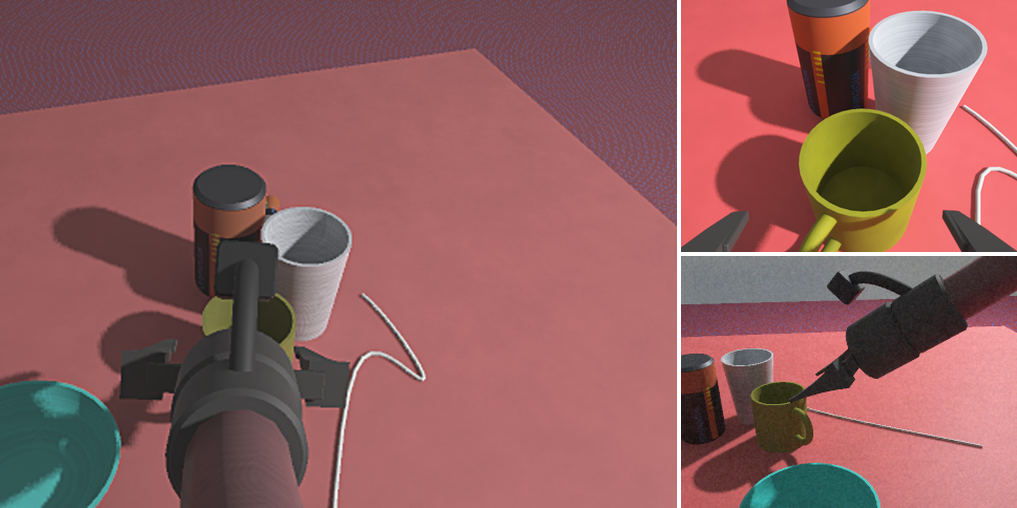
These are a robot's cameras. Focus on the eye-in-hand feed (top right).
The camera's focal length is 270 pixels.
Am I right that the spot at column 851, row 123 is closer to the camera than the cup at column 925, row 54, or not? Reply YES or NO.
YES
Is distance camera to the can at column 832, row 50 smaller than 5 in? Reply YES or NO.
NO
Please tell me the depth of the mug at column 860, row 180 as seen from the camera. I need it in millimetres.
about 239 mm
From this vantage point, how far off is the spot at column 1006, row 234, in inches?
about 8.3 in
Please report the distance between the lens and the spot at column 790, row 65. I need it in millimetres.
about 351 mm
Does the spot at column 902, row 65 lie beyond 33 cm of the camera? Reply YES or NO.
NO
